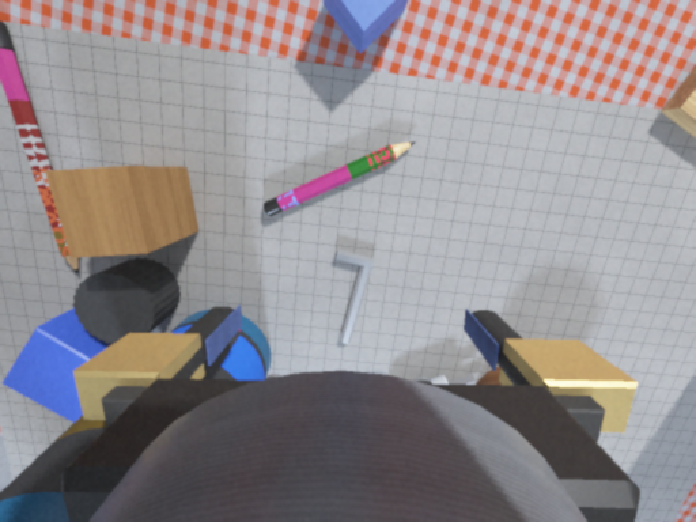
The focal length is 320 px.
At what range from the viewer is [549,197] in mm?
183

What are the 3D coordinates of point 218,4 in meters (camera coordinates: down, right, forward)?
(-0.125, -0.063, 0.155)

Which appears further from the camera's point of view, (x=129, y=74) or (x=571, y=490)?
(x=129, y=74)

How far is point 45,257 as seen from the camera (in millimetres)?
188

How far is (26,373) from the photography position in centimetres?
17.0

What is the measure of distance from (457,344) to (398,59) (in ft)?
0.56

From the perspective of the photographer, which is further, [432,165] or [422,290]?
[422,290]

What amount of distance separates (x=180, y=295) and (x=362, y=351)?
119 mm

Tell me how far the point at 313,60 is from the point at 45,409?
0.929ft

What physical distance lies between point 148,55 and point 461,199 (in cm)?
18.0

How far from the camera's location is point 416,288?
7.78 inches

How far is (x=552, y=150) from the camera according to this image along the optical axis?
0.18 metres

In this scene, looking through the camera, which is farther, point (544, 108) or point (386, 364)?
point (386, 364)

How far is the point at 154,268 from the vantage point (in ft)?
0.60

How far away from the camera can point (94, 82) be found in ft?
0.54

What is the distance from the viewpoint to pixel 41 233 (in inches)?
7.24

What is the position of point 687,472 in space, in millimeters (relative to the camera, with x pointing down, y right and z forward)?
(161, 259, 243)

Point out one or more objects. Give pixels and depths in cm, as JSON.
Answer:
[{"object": "hex key", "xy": [358, 291], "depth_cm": 19.1}, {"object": "cap", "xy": [127, 299], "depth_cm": 16.5}, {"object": "block", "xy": [123, 208], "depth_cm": 13.1}, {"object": "pencil", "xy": [335, 178], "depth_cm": 17.0}]
